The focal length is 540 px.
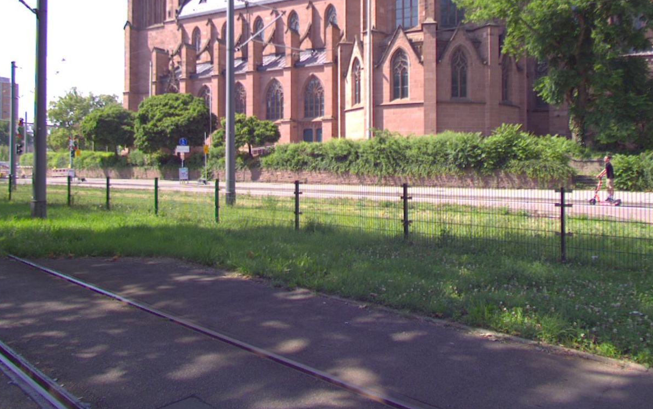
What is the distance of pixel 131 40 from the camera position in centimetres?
7589

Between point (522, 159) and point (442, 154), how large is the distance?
15.2 feet

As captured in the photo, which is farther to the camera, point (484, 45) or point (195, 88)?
point (195, 88)

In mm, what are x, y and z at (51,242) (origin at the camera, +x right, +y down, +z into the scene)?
(-4838, 640, 9570)

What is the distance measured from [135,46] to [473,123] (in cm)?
5511

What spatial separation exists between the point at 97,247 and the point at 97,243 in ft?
0.62

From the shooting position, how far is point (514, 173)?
30.2 m

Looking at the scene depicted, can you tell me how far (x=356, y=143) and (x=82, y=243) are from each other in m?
29.1

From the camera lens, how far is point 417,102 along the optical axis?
40.8 metres

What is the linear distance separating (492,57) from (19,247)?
37780 millimetres

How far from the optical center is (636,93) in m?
33.7

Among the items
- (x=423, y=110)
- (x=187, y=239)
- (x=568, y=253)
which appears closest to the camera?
(x=568, y=253)

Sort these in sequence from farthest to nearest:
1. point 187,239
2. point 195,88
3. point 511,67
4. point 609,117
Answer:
point 195,88 → point 511,67 → point 609,117 → point 187,239

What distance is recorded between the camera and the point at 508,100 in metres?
43.3

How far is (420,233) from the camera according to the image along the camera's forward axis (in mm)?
11089

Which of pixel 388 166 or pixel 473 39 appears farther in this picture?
pixel 473 39

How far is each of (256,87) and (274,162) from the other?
21.1 meters

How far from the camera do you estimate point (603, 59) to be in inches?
1211

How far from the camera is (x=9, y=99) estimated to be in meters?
30.4

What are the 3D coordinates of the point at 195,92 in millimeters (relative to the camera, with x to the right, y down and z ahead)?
(-15955, -13331, 65064)

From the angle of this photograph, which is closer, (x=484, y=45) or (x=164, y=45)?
(x=484, y=45)

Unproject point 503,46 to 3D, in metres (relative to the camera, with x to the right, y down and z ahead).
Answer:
(13.93, -12.10, 42.08)

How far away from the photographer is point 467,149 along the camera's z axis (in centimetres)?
3147
